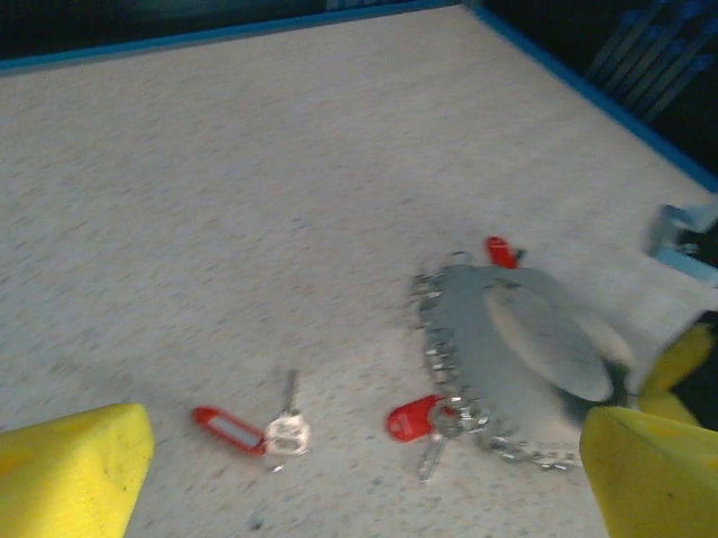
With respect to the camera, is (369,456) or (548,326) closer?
(369,456)

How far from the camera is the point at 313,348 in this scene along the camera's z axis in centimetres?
30.2

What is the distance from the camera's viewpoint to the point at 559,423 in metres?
0.314

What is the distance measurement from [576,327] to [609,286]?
7.3cm

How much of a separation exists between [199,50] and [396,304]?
0.353m

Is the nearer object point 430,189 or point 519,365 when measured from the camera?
point 519,365

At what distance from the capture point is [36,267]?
0.939 ft

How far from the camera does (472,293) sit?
0.363 meters

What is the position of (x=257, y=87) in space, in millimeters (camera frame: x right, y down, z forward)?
(-106, -188, 453)

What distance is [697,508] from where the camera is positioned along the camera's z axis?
6.4 centimetres

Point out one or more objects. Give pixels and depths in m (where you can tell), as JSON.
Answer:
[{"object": "loose key", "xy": [288, 424], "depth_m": 0.268}, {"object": "keyring", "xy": [413, 418]}, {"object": "table", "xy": [226, 168], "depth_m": 0.378}]

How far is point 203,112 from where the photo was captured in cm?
41.1

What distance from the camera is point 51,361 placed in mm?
256

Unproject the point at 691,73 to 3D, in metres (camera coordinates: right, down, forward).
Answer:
(0.441, -0.259, 0.573)

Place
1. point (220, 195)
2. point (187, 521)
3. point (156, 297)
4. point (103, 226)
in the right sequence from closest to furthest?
1. point (187, 521)
2. point (156, 297)
3. point (103, 226)
4. point (220, 195)

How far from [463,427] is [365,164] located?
0.834 ft

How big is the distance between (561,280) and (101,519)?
397mm

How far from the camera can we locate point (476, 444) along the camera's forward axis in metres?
0.291
